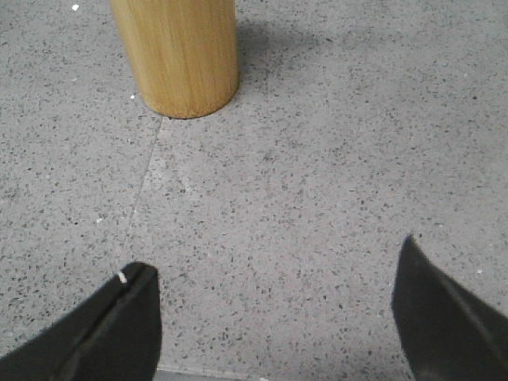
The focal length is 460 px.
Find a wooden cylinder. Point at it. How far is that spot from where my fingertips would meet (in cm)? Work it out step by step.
Where the fingertips would meet: at (277, 291), depth ≈ 11.7 cm
Wooden cylinder: at (168, 33), depth ≈ 28.0 cm
Ahead = object depth - fingertip depth = 28.0 - 11.7 = 16.3 cm
Right of the fingertips ≈ -6.2 cm
Down from the fingertips ≈ -11.2 cm
Total distance = √(ahead² + right² + down²) = √(16.3² + (-6.2)² + (-11.2)²) = 20.7 cm
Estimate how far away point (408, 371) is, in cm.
24.7
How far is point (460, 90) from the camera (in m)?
0.361
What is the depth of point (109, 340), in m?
0.085
